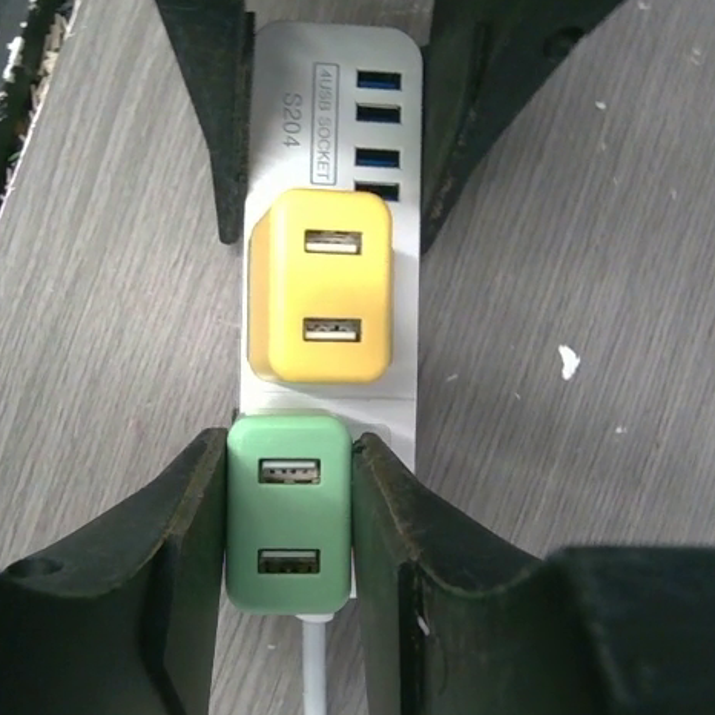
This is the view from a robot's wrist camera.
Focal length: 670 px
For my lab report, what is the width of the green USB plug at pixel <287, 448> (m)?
0.024 m
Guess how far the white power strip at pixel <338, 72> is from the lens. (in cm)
18.1 cm from the camera.
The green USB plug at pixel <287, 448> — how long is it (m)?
Around 0.039 m long.
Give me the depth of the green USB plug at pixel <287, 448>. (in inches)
Somewhere near 5.2 in.
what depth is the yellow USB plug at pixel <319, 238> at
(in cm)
Around 13.6 cm.
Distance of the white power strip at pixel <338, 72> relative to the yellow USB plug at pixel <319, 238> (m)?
approx 0.070 m
